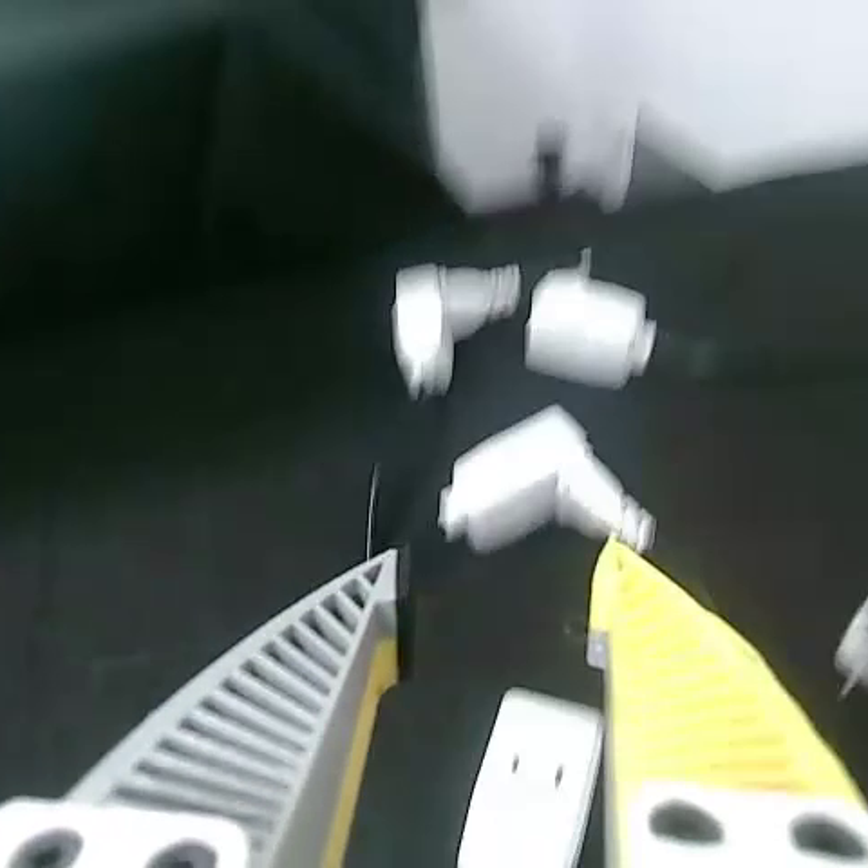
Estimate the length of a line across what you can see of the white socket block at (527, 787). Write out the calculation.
Actual span ≈ 3.1 cm
Opposite edges: (478, 775), (590, 803)
Span in the image = √((590 − 478)² + (803 − 775)²) = 115 px
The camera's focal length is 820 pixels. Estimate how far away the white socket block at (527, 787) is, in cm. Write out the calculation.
Distance = focal length × actual span / span in the image = 820 × 3.1 / 115 = 22.1 cm
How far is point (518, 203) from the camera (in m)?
0.442
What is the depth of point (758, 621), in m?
0.261
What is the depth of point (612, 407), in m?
0.331
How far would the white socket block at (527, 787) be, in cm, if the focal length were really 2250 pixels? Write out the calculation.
Distance = focal length × actual span / span in the image = 2250 × 3.1 / 115 = 60.7 cm
